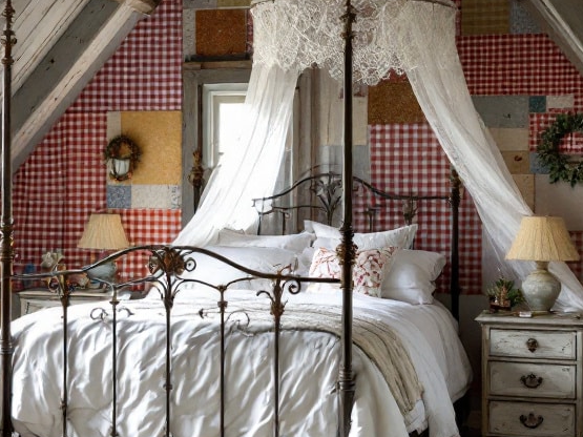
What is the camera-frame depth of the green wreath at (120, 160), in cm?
762.5
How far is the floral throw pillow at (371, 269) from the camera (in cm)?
624.2
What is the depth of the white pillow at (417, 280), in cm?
632.0
